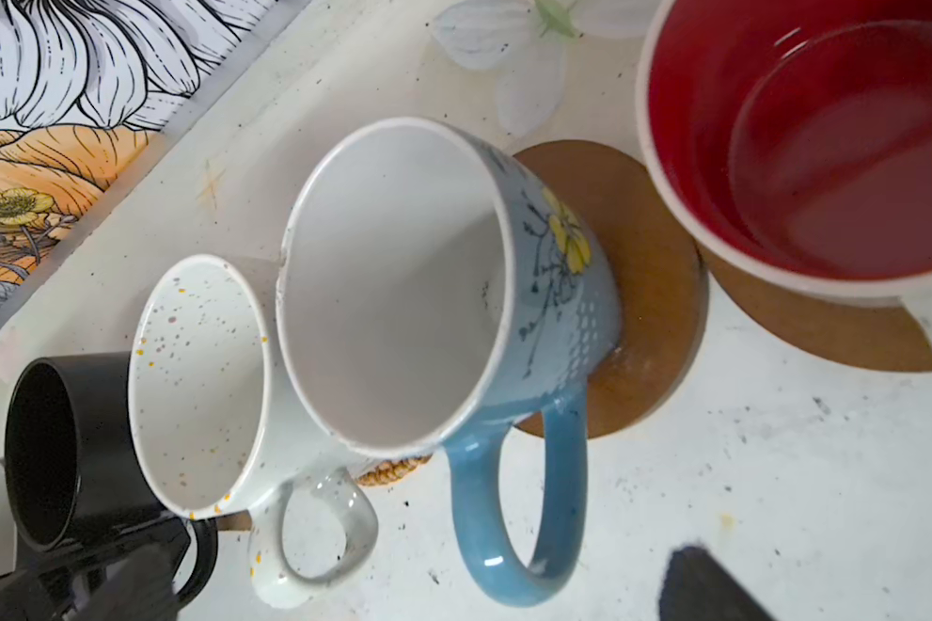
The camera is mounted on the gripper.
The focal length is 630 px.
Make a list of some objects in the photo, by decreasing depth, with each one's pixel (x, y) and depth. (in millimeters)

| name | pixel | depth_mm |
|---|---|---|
| black mug | [102, 445] | 280 |
| white speckled mug | [218, 423] | 278 |
| blue mug | [338, 368] | 189 |

